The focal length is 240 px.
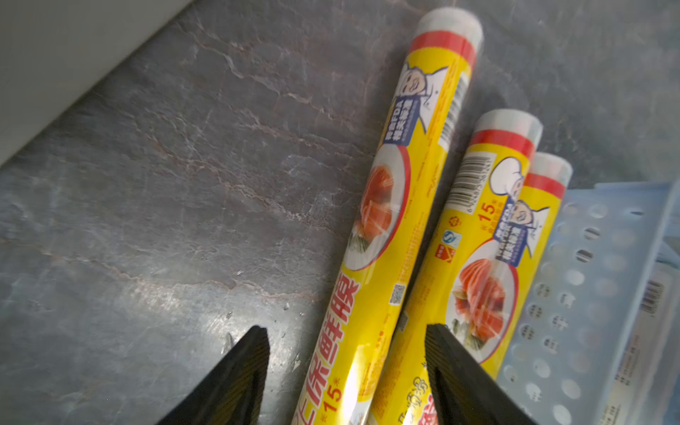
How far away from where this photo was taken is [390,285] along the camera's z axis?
0.13 meters

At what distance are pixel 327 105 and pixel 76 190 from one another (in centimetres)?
13.1

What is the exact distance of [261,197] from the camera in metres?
0.14

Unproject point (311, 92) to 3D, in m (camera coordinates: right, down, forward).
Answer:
(-0.019, -0.064, 0.142)

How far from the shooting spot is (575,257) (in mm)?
155

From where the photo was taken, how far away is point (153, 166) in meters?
0.12

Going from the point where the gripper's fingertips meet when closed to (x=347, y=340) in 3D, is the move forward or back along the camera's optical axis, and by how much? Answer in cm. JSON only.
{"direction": "forward", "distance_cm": 3.4}

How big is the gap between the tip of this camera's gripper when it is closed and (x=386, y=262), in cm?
4.6

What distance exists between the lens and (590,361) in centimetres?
13.1

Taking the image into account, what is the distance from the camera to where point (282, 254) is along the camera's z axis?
144 millimetres

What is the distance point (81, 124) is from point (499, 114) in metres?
0.23

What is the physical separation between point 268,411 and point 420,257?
13.8 centimetres

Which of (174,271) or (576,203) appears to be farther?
(576,203)

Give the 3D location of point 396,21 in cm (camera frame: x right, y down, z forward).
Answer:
(3.6, -11.5, 15.7)

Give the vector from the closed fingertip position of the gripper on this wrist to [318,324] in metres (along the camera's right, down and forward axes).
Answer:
(-0.016, 0.022, 0.061)

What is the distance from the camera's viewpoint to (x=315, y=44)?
141mm

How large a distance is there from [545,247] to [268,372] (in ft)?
0.68

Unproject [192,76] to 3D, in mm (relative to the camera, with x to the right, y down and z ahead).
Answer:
(-77, -63, 122)

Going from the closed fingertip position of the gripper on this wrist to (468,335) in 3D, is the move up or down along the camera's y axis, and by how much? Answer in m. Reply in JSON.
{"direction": "down", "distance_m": 0.026}

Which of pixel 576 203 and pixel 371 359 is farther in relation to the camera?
pixel 576 203

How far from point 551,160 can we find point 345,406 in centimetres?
19.7

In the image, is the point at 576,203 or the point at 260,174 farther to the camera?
the point at 576,203

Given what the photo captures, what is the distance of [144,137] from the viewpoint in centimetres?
11.7

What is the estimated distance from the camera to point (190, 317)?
130 mm

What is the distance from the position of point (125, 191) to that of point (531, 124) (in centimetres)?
23.6
